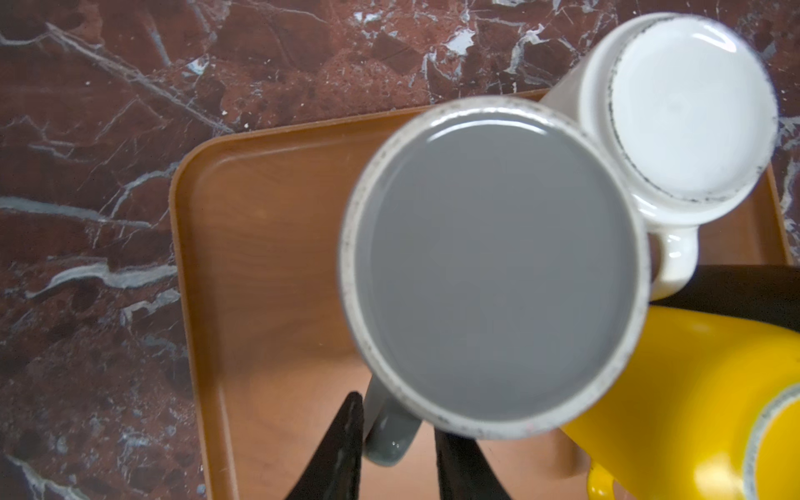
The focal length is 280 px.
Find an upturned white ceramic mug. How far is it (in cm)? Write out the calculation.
Position in the image: (688, 113)
Edges: (619, 25), (726, 213)
Size in the image = sqrt((726 - 619)^2 + (213 - 25)^2) = 216 px
Physical size ≈ 8.1 cm
Distance from the camera = focal length * physical size / size in the image = 280 * 8.1 / 216 = 10.5 cm
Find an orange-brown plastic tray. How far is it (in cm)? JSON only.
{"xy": [268, 259], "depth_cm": 17.4}
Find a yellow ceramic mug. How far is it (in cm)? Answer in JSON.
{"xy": [675, 390], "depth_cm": 9.5}
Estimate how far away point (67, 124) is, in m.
0.172
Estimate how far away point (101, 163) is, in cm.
17.3
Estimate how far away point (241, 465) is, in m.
0.166
